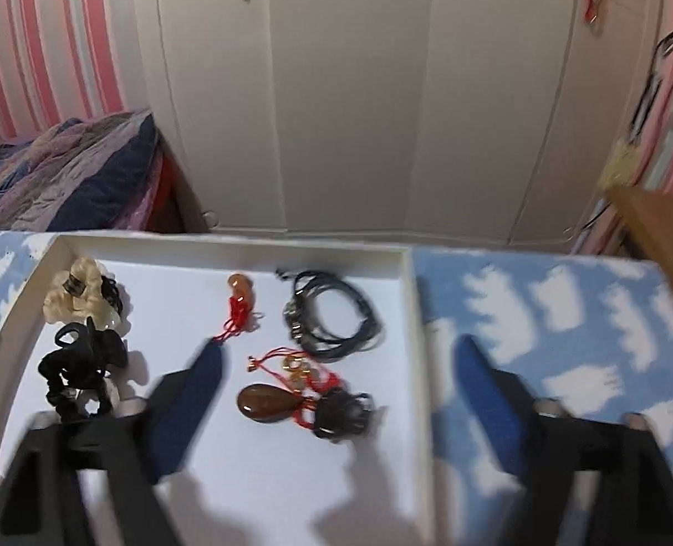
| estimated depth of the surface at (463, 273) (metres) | 0.277 |
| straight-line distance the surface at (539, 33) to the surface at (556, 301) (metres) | 0.814 |
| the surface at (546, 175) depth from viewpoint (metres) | 0.927 |
